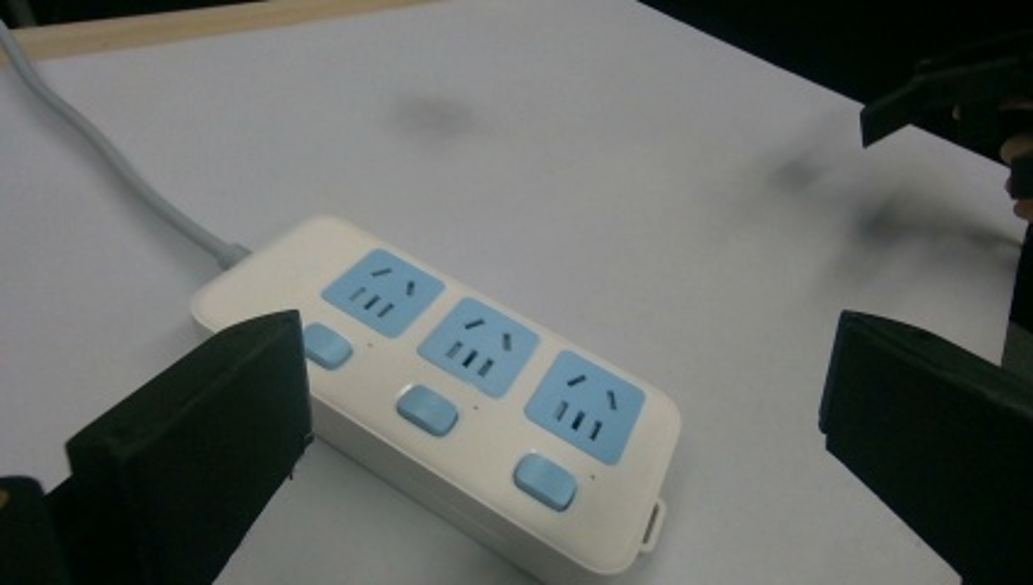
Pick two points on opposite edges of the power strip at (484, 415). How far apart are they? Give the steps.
Real size ≈ 17.7 cm
Edges: (236, 266), (662, 522)
Apparent size = √((662 − 236)² + (522 − 266)²) = 497 px
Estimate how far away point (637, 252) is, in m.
0.29
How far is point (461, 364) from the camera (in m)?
0.18
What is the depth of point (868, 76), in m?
0.64
